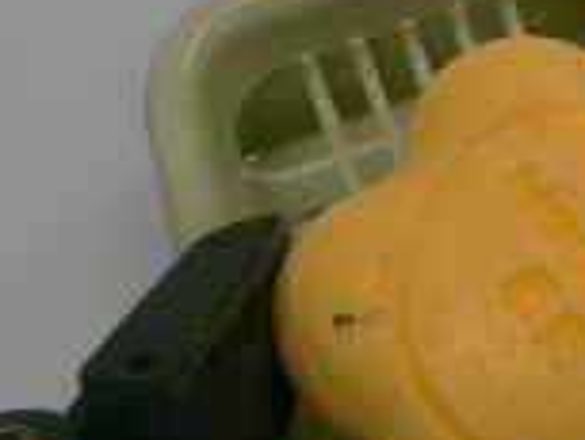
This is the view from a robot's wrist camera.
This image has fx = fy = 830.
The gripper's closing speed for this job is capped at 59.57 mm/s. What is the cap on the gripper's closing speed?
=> 59.57 mm/s
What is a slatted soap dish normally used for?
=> It holds a bar of soap and lets water drain away so the soap can dry.
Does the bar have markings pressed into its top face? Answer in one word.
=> Yes
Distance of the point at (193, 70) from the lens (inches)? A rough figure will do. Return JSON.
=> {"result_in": 5}
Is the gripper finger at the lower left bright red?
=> No, it's dark, nearly black.
